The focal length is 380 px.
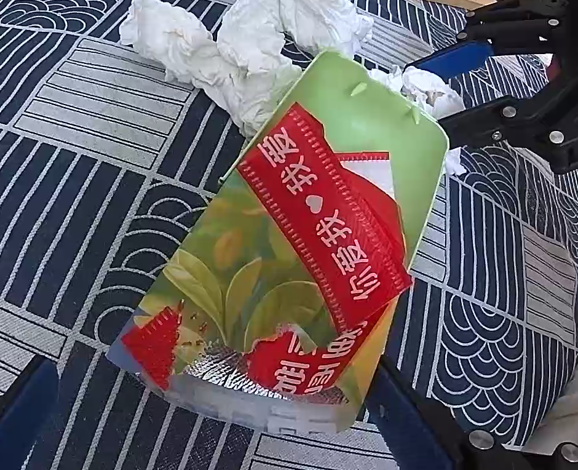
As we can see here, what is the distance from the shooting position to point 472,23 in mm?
195

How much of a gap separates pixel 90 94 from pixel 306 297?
138 millimetres

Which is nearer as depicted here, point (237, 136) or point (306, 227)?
point (306, 227)

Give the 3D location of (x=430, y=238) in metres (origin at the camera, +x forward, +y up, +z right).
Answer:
(0.192, -0.001, 0.076)

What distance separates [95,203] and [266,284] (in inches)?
3.02

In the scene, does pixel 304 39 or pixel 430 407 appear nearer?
pixel 430 407

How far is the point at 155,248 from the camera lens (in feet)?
0.456

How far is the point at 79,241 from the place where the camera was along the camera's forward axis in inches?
5.08

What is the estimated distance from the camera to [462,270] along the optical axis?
7.50 inches

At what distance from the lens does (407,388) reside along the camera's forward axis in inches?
3.62

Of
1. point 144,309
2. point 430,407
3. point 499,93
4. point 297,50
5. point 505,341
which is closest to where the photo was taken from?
point 430,407

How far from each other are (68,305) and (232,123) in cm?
11.0

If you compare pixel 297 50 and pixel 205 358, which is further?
pixel 297 50

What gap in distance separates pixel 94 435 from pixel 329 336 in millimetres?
88

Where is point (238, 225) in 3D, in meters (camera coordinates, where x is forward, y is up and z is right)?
(0.116, 0.003, -0.016)

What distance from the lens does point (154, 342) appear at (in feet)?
0.344

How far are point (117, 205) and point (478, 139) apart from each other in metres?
0.166

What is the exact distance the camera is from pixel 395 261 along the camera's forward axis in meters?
0.121

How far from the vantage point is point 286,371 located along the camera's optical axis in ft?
0.386

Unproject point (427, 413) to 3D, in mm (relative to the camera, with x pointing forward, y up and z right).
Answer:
(82, -42, 36)

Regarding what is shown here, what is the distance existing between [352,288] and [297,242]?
0.023 metres

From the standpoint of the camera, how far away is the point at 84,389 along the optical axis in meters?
0.109

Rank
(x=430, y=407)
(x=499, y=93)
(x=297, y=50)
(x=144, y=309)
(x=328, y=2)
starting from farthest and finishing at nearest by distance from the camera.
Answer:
(x=499, y=93)
(x=297, y=50)
(x=328, y=2)
(x=144, y=309)
(x=430, y=407)
